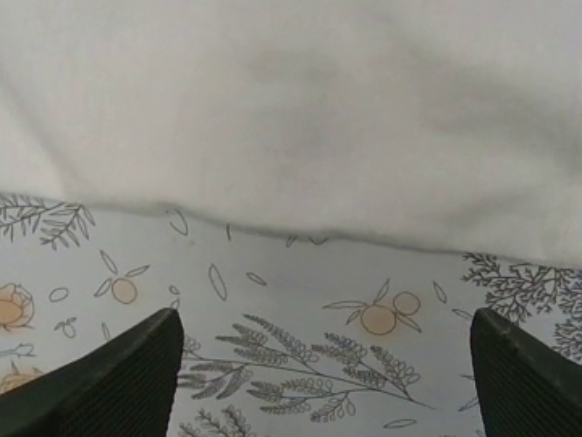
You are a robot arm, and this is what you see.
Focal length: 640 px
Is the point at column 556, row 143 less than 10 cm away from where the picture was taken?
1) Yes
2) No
2) No
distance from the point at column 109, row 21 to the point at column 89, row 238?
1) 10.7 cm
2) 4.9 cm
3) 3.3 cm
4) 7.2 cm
4) 7.2 cm
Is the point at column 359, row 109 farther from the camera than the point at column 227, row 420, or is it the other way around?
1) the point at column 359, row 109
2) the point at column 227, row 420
2) the point at column 227, row 420
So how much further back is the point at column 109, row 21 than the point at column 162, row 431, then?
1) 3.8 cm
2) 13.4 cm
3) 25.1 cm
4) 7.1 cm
4) 7.1 cm
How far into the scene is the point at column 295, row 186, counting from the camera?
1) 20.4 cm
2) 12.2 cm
1) 20.4 cm
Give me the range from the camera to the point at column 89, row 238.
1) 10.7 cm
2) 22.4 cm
2) 22.4 cm
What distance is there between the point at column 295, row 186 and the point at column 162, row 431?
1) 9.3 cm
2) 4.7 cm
1) 9.3 cm
